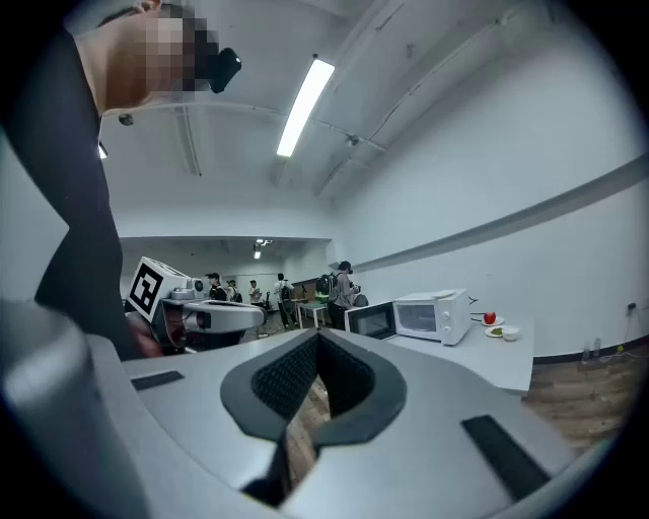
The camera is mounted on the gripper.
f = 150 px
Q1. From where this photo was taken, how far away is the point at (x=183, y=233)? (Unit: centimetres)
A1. 204 centimeters.

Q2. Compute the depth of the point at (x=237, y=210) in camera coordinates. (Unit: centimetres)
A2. 254 centimeters.

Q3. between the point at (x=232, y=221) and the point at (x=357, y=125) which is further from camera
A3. The point at (x=232, y=221).

